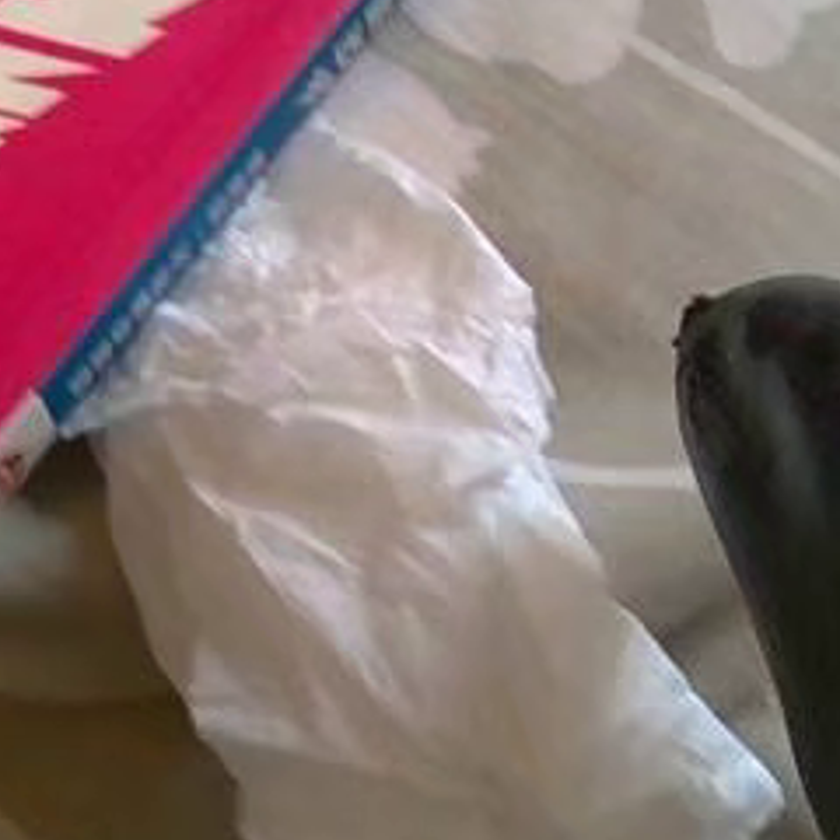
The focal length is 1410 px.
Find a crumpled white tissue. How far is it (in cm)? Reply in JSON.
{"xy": [386, 586], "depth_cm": 12.2}
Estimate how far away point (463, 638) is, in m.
0.119
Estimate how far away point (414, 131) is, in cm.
14.8
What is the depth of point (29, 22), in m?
0.137
